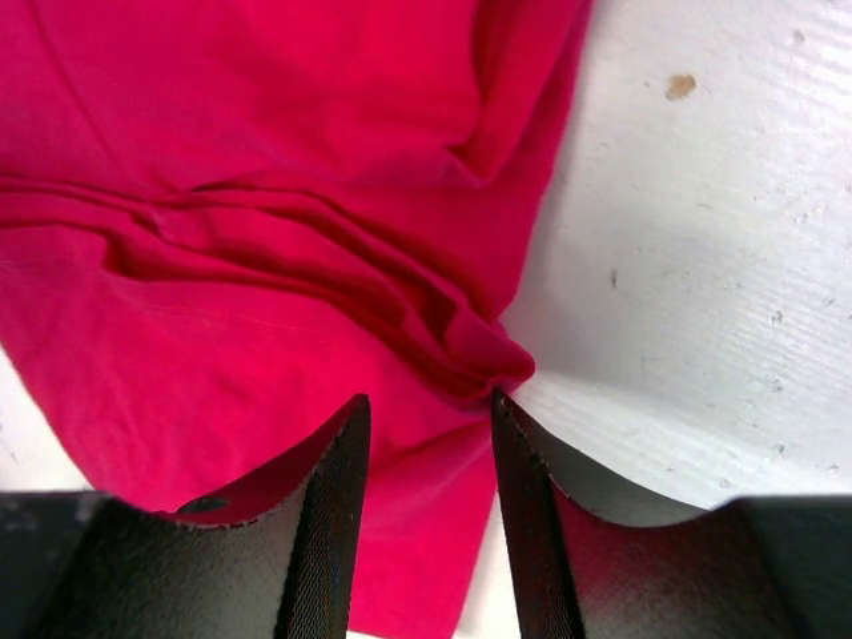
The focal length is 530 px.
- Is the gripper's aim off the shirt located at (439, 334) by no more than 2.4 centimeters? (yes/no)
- yes
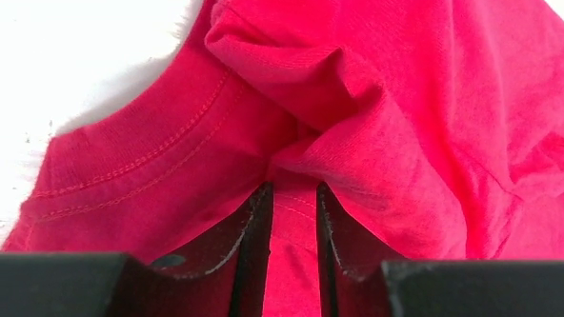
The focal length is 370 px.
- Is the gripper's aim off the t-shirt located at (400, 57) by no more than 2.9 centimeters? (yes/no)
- no
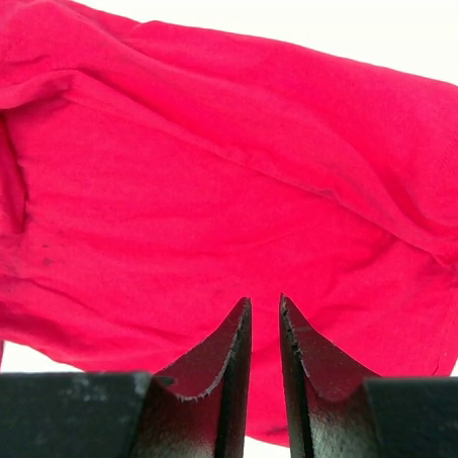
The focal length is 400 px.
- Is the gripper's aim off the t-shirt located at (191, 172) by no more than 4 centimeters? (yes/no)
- no
